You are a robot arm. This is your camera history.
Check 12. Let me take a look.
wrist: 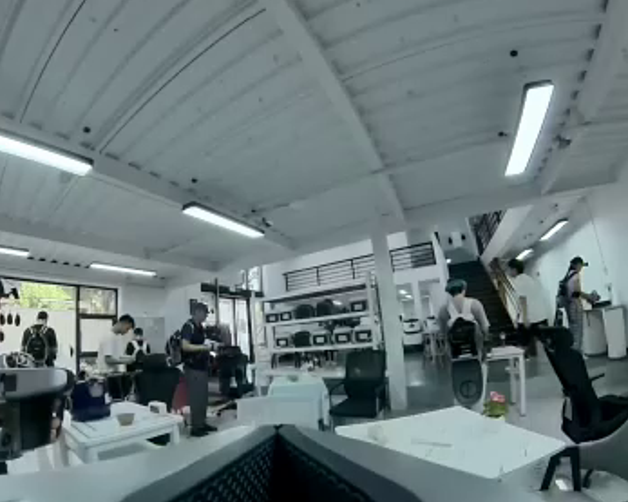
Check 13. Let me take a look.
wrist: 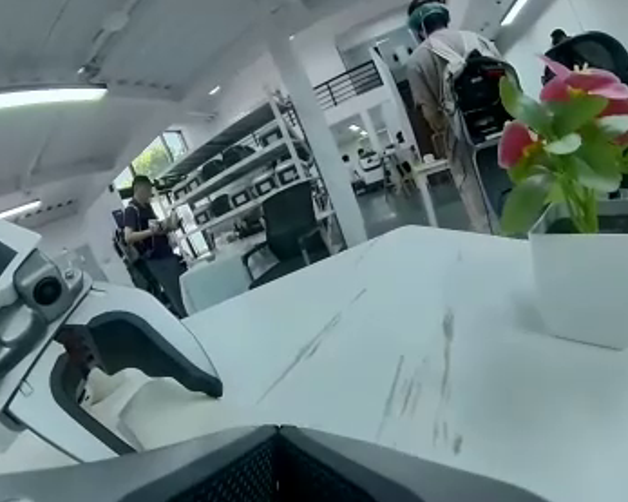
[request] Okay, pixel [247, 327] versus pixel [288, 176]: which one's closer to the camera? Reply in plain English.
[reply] Pixel [247, 327] is closer to the camera.
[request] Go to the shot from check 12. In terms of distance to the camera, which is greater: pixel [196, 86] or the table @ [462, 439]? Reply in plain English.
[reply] My answer is pixel [196, 86].
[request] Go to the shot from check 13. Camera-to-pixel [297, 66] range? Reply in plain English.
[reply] I'd estimate 2.85 meters.
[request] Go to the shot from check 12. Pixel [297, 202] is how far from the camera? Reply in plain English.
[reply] Its depth is about 3.11 meters.
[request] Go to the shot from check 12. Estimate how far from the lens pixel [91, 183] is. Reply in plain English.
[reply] 2.35 meters.
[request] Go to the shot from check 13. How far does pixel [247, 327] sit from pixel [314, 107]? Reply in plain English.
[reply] approx 3.13 meters
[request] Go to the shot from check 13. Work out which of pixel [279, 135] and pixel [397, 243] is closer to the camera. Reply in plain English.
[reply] Pixel [397, 243] is nearer.
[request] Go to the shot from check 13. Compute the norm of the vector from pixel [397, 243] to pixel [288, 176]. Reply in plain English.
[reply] Just about 2.54 meters.
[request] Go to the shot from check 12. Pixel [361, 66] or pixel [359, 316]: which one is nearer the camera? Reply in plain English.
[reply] Looks like pixel [361, 66].
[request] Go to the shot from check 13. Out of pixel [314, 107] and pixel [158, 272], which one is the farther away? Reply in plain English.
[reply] That's pixel [314, 107].
